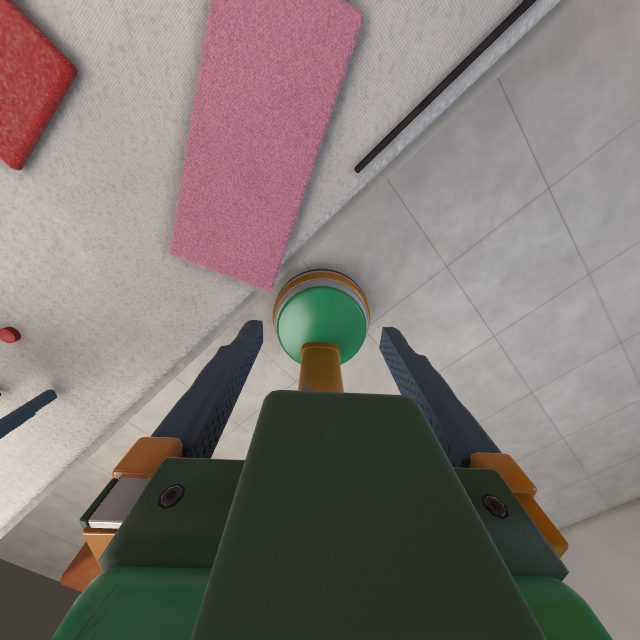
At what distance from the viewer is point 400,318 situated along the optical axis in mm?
1143

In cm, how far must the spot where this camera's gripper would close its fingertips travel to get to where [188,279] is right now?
26.0

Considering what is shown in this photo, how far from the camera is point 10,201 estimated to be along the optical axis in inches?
11.83

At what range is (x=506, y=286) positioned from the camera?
1.088 meters

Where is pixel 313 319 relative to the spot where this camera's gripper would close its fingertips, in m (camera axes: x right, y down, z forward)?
(-0.026, -0.012, 0.757)

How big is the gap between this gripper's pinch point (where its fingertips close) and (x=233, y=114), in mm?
263

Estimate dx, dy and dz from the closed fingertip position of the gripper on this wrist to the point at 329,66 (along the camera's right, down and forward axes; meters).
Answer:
(0.008, -0.265, 0.076)

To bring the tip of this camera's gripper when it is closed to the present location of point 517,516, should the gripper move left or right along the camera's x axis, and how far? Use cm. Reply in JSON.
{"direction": "right", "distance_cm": 3.9}

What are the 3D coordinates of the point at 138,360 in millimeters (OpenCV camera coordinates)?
(-289, 65, 388)

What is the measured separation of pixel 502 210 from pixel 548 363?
2.752ft

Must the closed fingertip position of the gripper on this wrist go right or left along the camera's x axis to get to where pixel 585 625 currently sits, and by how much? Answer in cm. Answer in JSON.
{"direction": "right", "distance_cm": 3.8}

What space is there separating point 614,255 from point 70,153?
5.657 ft

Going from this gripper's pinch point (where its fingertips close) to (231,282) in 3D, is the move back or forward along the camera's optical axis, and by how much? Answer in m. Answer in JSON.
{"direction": "forward", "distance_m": 0.173}

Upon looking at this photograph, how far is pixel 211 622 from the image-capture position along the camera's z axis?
0.021 metres

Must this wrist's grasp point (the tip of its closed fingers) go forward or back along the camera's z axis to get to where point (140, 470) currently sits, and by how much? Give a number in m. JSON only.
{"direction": "back", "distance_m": 0.107}

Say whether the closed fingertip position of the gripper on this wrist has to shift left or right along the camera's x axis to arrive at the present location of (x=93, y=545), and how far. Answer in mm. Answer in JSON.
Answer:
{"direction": "left", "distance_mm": 51}

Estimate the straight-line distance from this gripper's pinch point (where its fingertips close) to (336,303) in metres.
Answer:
0.739

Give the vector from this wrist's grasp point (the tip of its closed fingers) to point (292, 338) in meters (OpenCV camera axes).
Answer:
(-0.110, 0.063, 0.787)

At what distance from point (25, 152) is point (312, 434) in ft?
1.490

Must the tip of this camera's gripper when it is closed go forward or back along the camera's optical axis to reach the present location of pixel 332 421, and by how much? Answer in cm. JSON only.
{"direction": "back", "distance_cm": 12.6}
